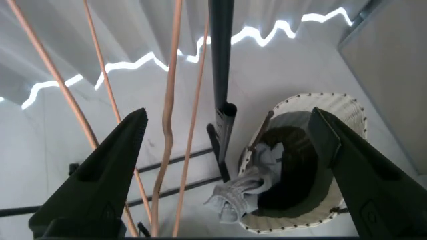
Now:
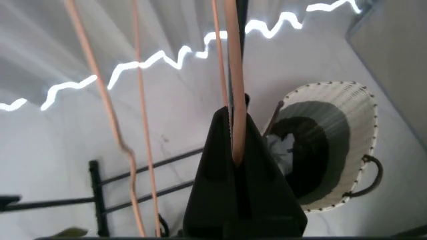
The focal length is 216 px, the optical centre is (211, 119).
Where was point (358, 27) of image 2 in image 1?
[350, 39]
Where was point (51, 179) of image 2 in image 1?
[27, 182]
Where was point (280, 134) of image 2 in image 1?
[269, 143]
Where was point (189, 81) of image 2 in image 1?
[179, 84]
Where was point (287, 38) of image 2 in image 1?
[280, 46]
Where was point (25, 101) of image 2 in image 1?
[3, 99]
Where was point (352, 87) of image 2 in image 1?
[343, 99]
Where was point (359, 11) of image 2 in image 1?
[351, 23]
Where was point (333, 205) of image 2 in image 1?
[320, 221]
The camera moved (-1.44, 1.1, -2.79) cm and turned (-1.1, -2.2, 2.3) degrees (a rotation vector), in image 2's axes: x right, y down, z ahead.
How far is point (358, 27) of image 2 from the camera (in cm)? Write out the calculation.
Match in image 1: (350, 39)
Lens distortion: small
Without the rotation = (350, 39) rotated by (1.1, 2.2, -2.3) degrees = (360, 26)
Disparity in x = 360 - 358 = 2 px, too small to triangulate
Depth: about 115.1 cm
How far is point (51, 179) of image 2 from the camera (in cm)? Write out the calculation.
Match in image 1: (27, 182)
Lens distortion: small
Without the rotation = (27, 182) rotated by (1.1, 2.2, -2.3) degrees = (44, 183)
Disparity in x = 44 - 51 = -7 px, too small to triangulate
Depth: about 113.9 cm
